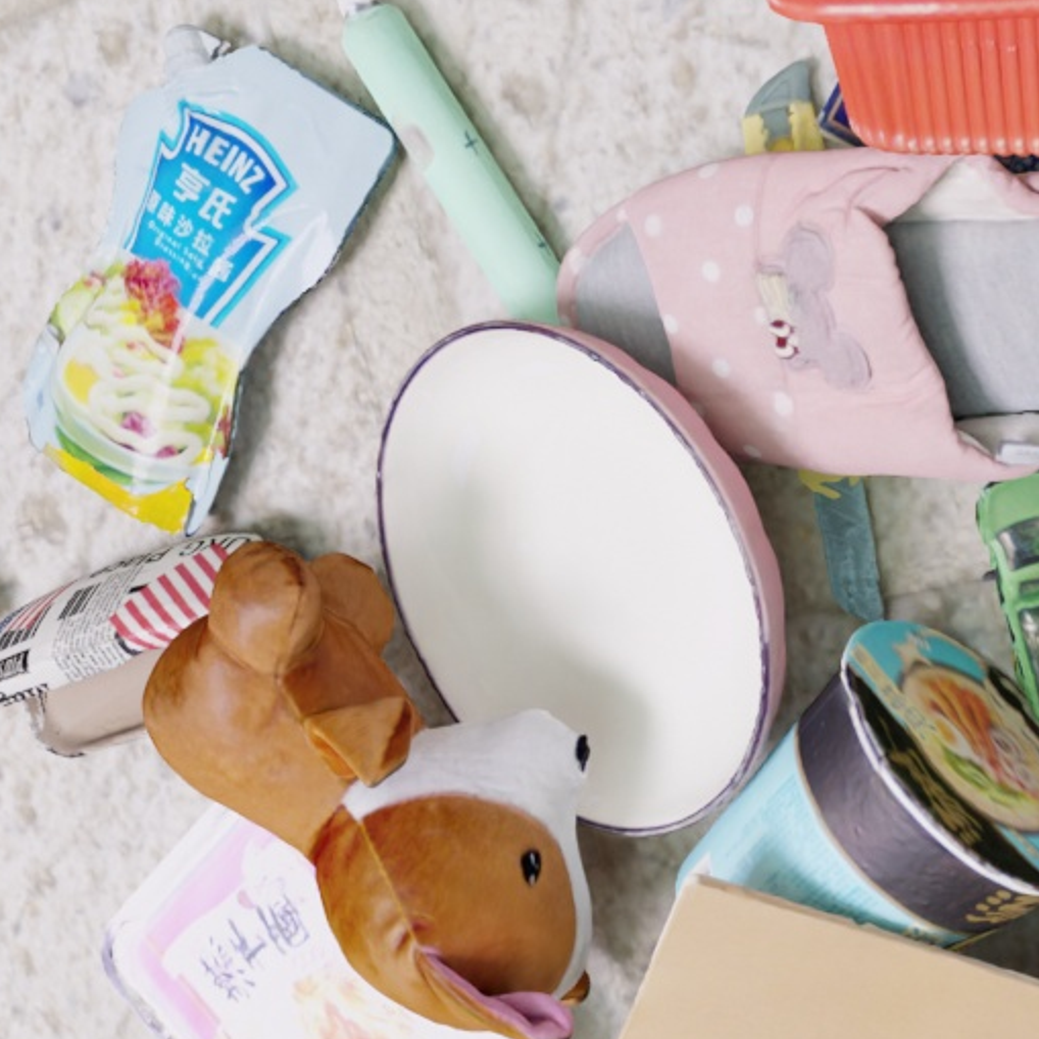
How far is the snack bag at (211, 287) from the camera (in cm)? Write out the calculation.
Endpoints: (292, 66), (78, 481)
Physical span ≈ 18.4 cm
Span in the image = √((292 - 78)² + (481 - 66)²) = 467 px
Focal length ≈ 1870 px
Distance = focal length × physical span / span in the image = 1870 × 18.4 / 467 = 73.7 cm
